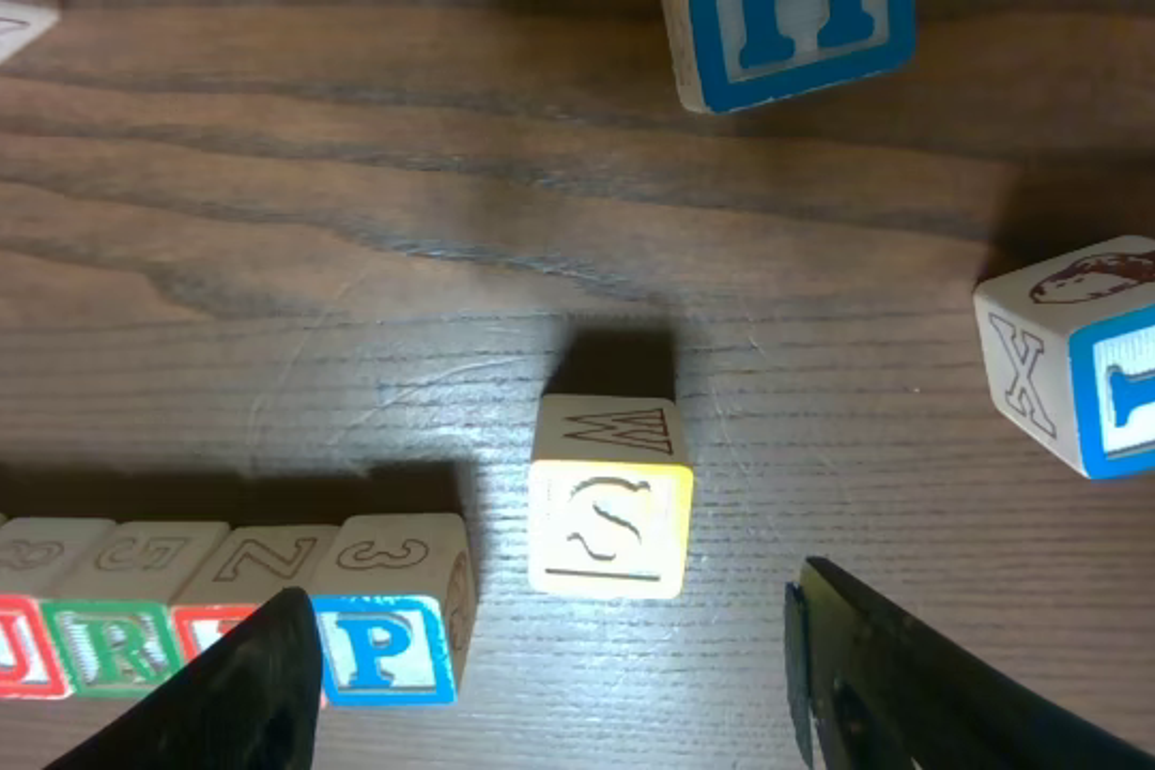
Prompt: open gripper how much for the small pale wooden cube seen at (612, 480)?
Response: 1.2 inches

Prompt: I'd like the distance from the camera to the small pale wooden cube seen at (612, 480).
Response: 5.0 inches

